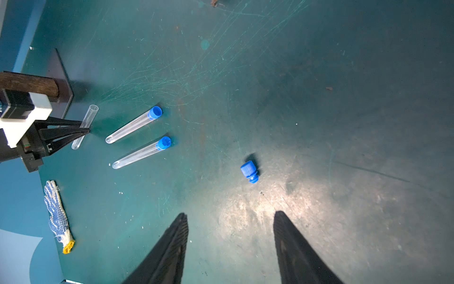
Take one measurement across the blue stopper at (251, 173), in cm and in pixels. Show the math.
Real size ≈ 2.3 cm
Edge pixels: (244, 163), (257, 181)
Size in pixels = √((257 − 244)² + (181 − 163)²) = 22 px
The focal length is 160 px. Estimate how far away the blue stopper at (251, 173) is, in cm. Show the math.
Distance from the camera = focal length × real size / size in pixels = 160 × 2.3 / 22 = 16.7 cm
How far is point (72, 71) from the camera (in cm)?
37.6
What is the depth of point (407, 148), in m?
0.122
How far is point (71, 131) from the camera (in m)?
0.319
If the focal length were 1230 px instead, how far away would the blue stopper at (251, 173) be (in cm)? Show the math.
Distance from the camera = focal length × real size / size in pixels = 1230 × 2.3 / 22 = 128.6 cm
